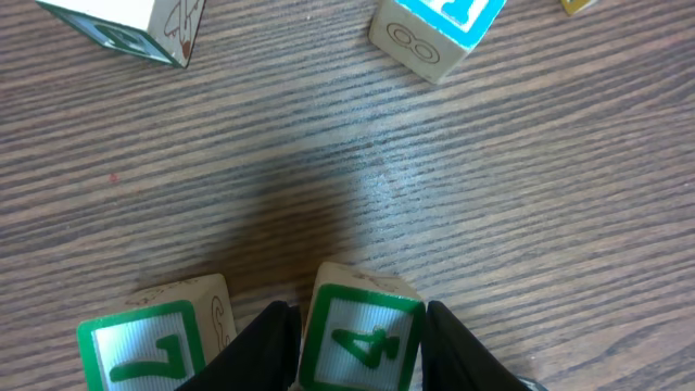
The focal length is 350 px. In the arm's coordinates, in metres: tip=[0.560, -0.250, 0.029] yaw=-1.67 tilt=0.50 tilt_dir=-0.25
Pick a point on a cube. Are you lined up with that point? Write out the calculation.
Cube: pixel (148, 345)
Spot straight below the gripper: (345, 321)
Error right in the picture ≈ -0.051 m
Error up in the picture ≈ -0.006 m
Picture right, in the arm's axes = (cos(yaw), sin(yaw)) = (cos(-1.67), sin(-1.67)) = (-0.099, -0.995)
Picture up, in the arm's axes = (-sin(yaw), cos(yaw)) = (0.995, -0.099)
Move = error right × picture right + error up × picture up = -0.051 × (-0.099, -0.995) + (-0.006) × (0.995, -0.099) = (-0.001, 0.051) m
Target = tip + move = (0.560, -0.250) + (-0.001, 0.051) = (0.559, -0.199) m
Length of the move = √((-0.001)² + 0.051²) = 0.051 m
Lined up (within 0.02 m)? 0.051 ≥ 0.02, so no
